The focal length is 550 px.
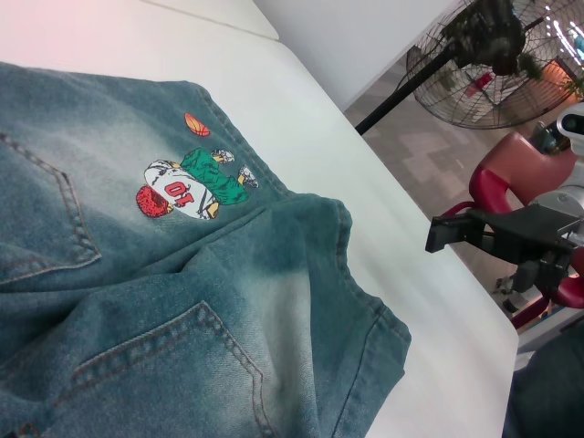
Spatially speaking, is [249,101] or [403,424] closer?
[403,424]

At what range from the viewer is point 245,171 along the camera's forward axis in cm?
48.1

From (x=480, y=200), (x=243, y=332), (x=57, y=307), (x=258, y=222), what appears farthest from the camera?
(x=480, y=200)

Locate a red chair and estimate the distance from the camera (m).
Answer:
(520, 168), 1.694 m

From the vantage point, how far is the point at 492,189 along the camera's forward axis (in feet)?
5.26

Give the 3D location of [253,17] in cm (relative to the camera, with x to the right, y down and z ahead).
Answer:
(-5.1, -32.1, 88.1)

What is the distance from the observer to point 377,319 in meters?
0.46

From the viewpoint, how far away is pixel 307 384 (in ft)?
1.06

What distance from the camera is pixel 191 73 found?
0.58m

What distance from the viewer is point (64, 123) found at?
0.34 metres

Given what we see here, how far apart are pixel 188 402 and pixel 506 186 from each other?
1.59 m

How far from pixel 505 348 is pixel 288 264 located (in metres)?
0.46

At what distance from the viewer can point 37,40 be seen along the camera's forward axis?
1.375ft

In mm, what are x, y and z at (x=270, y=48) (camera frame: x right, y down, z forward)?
(-23, -261, 842)

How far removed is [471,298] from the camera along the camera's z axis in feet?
2.51

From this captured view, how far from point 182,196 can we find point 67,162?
8.5cm

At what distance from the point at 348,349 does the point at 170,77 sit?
310mm

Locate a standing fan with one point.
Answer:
[484, 55]

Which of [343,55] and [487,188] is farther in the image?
[487,188]
